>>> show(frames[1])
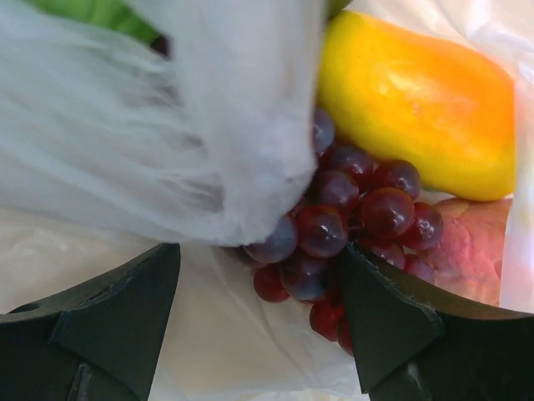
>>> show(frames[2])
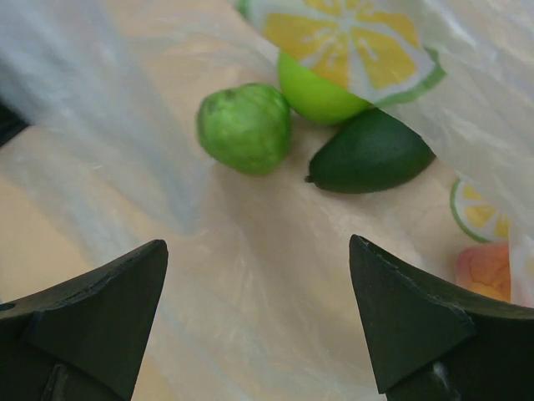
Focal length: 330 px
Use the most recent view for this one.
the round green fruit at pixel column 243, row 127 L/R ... Left
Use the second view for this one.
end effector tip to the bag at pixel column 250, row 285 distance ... 5.8 in
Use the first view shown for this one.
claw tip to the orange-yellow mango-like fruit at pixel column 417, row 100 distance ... 3.7 in
